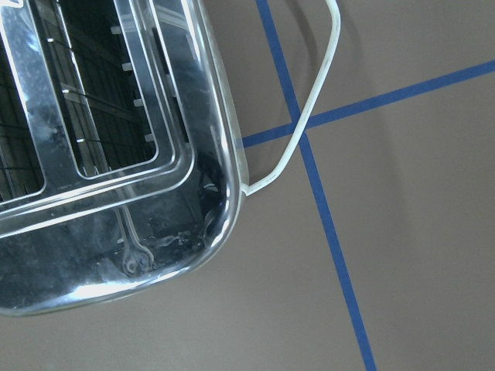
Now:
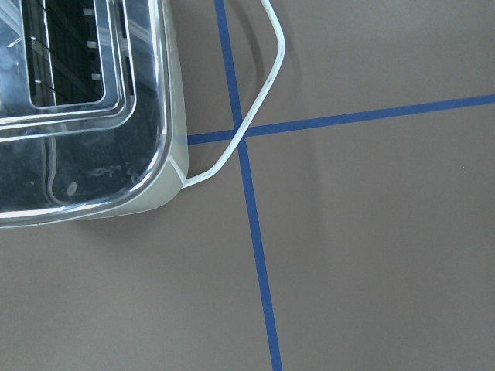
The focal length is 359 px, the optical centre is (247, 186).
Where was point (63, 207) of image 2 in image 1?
[136, 283]
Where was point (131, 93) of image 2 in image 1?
[186, 140]
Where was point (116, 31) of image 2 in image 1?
[156, 67]
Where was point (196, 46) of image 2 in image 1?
[235, 34]
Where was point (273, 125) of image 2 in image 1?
[335, 110]
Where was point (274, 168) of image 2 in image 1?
[343, 158]
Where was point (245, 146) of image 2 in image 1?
[306, 139]
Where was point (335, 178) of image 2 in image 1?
[415, 159]
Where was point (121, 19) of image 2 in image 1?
[159, 51]
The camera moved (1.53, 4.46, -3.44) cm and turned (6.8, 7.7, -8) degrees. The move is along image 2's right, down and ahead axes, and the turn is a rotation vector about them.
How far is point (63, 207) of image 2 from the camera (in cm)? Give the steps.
Match in image 1: (136, 283)
Lens distortion: small
Without the rotation = (136, 283) rotated by (-6.8, -7.7, 8) degrees = (58, 316)
Disparity in y = 316 - 207 = 109 px
Pixels from centre = 316 - 186 = 130 px
Depth = (focal length * move down - pixels from centre * move ahead) / disparity = (359 * 4.46 - 130 * (-3.44)) / 109 = (1601.14 - (-447.2)) / 109 = 2048.34 / 109 = 18.8 cm
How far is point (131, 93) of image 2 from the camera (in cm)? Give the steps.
Match in image 1: (186, 140)
Lens distortion: small
Without the rotation = (186, 140) rotated by (-6.8, -7.7, 8) degrees = (140, 170)
Disparity in y = 170 - 93 = 77 px
Pixels from centre = 170 - 186 = -16 px
Depth = (focal length * move down - pixels from centre * move ahead) / disparity = (359 * 4.46 - (-16) * (-3.44)) / 77 = (1601.14 - 55.04) / 77 = 1546.1 / 77 = 20.1 cm
